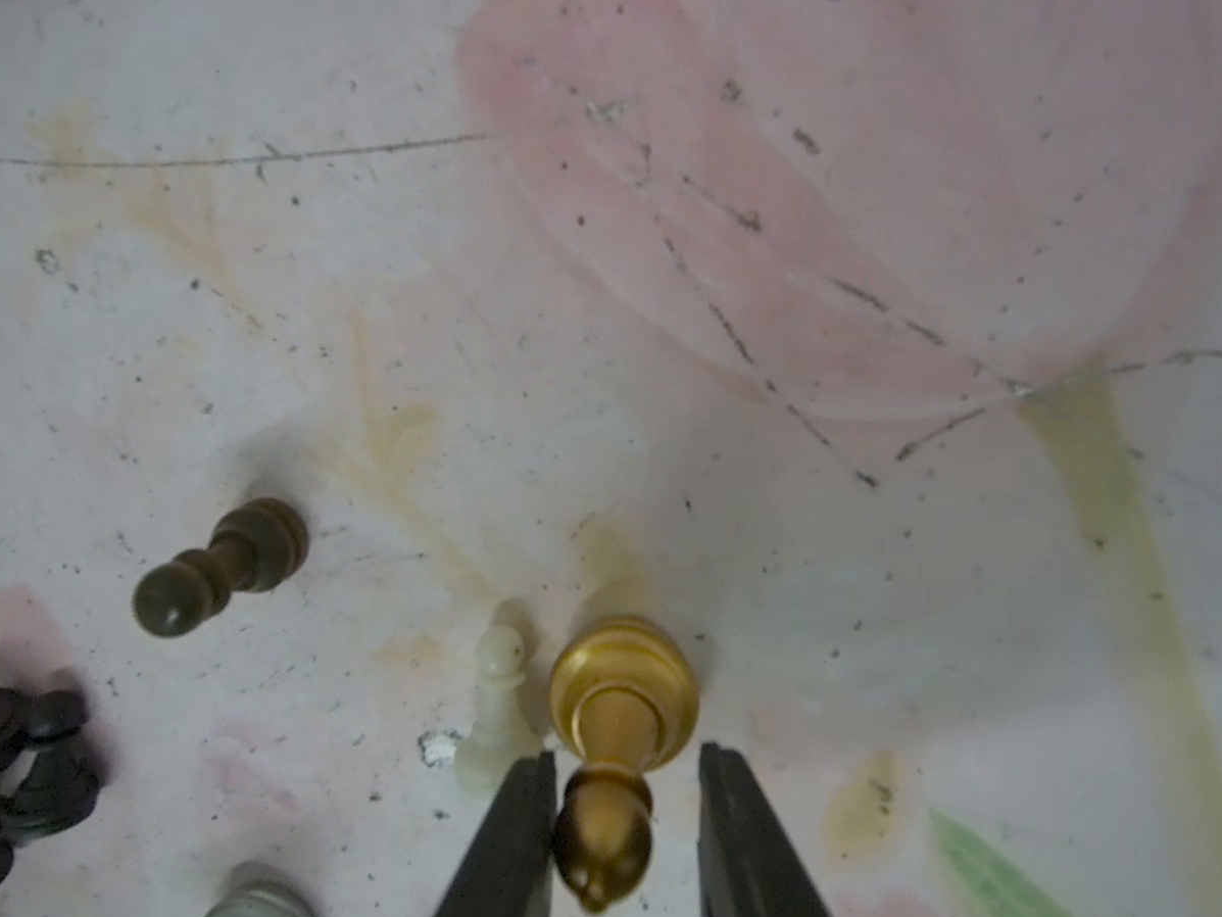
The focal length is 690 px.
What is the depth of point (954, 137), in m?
0.098
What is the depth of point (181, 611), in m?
0.104
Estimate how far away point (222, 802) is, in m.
0.143
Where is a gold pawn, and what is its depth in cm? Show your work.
Pixel: (624, 698)
Edges: (620, 617), (630, 892)
Apparent span = √((630 - 620)² + (892 - 617)²) = 275 px
True span ≈ 4.0 cm
Depth = focal length · true span / apparent span = 690 · 4.0 / 275 = 10.0 cm
